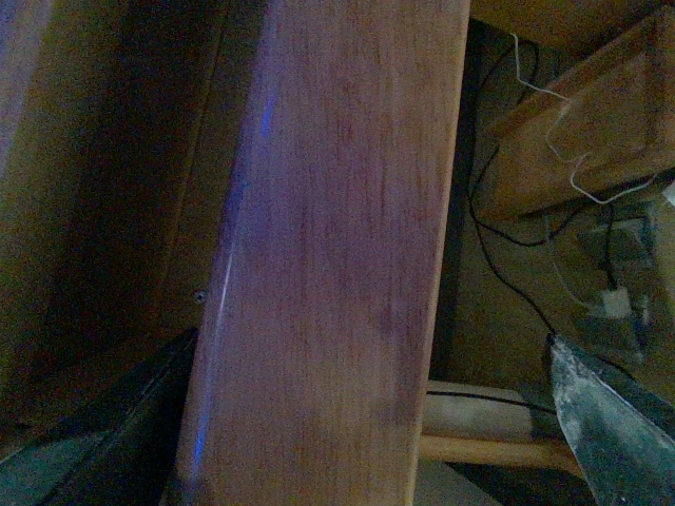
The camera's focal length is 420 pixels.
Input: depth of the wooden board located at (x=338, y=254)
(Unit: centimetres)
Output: 8.0 cm
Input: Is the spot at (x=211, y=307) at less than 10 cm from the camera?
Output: yes
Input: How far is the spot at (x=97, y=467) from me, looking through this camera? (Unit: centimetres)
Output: 6.3 cm
